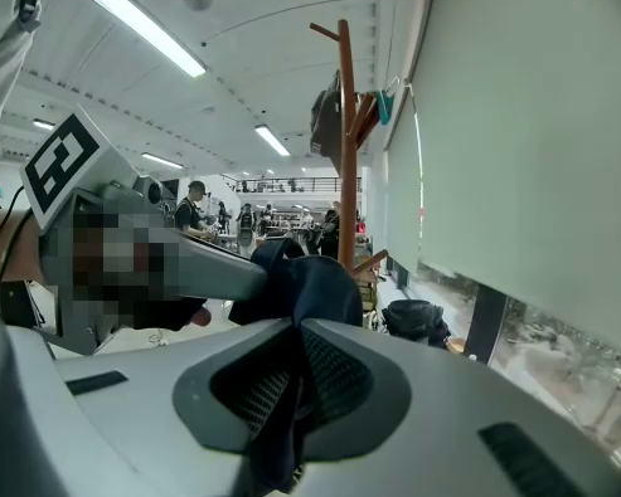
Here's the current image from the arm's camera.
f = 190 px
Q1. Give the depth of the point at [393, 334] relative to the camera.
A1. The point at [393, 334] sits about 112.3 cm away.

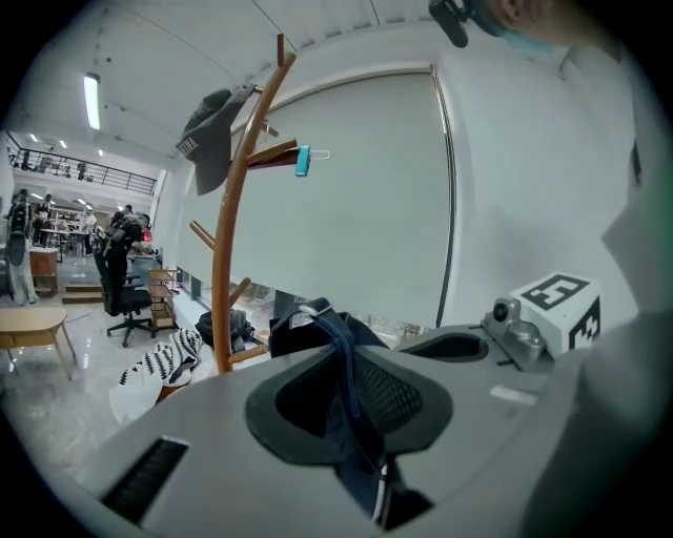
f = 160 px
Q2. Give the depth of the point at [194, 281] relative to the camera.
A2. The point at [194, 281] sits about 163.9 cm away.

